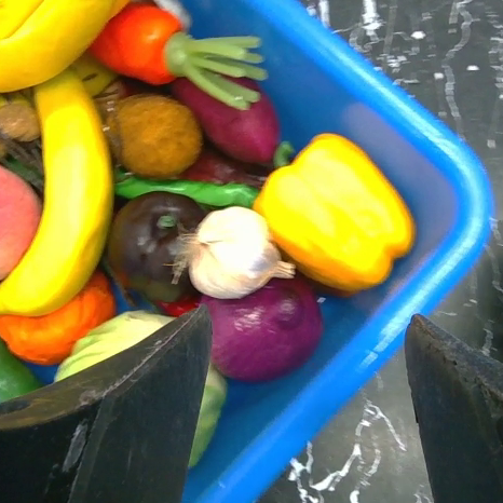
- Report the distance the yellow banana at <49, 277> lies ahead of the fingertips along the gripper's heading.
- Estimated 0.072 metres.
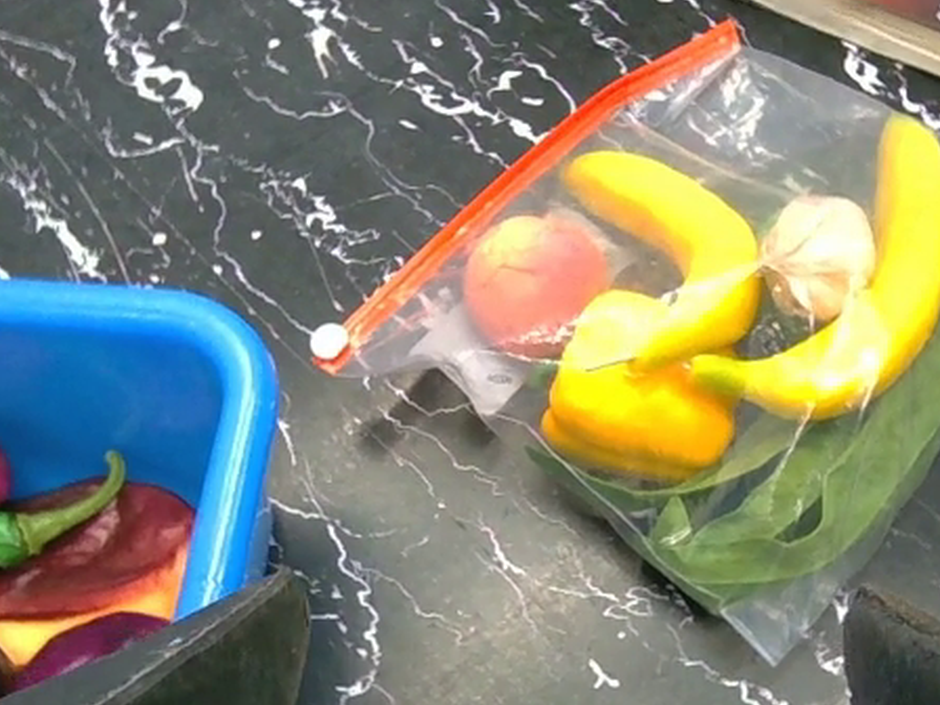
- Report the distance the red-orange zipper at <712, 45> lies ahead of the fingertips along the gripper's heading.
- Estimated 0.357 metres.
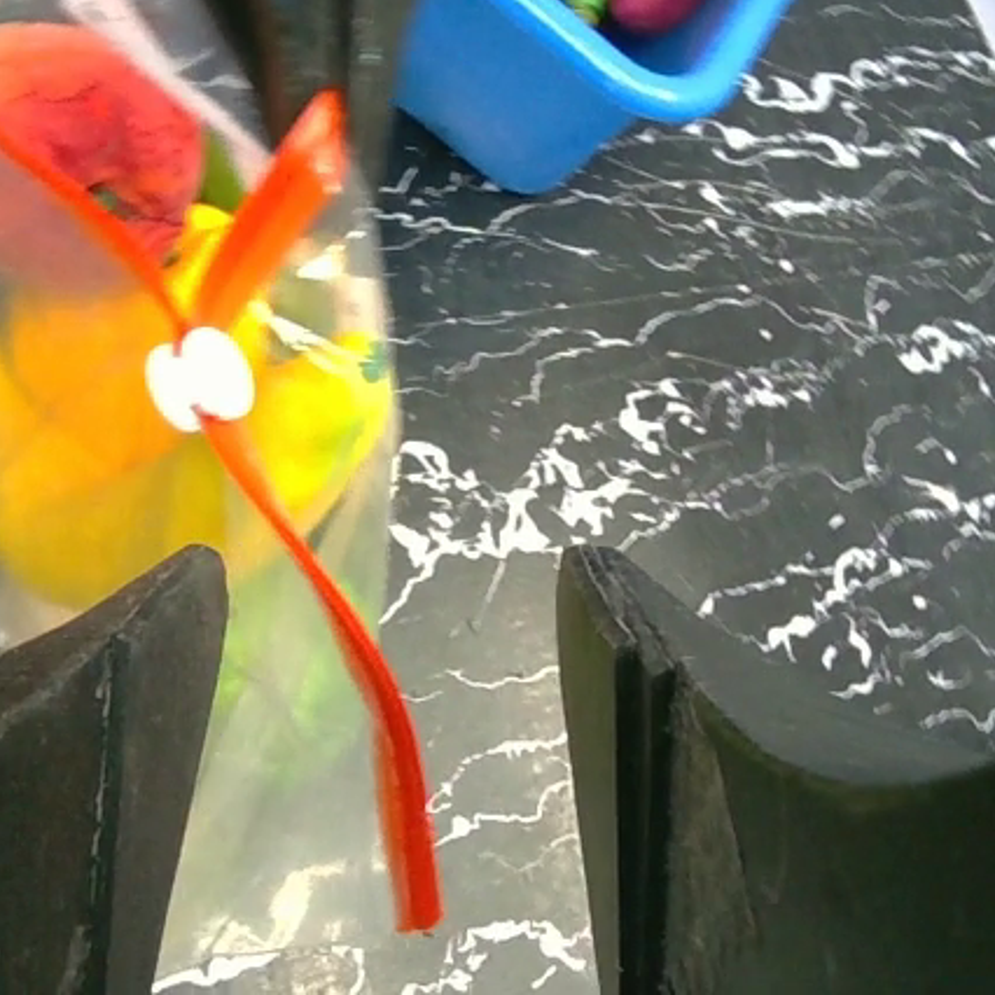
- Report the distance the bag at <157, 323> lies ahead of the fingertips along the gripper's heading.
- Estimated 0.049 metres.
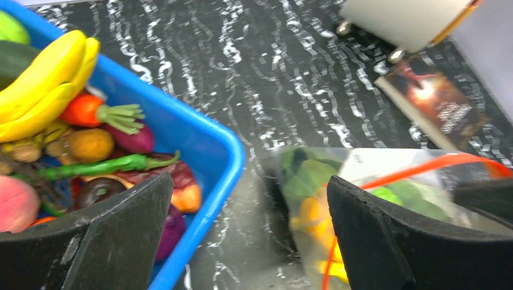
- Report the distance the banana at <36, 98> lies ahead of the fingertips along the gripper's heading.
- Estimated 0.114 metres.
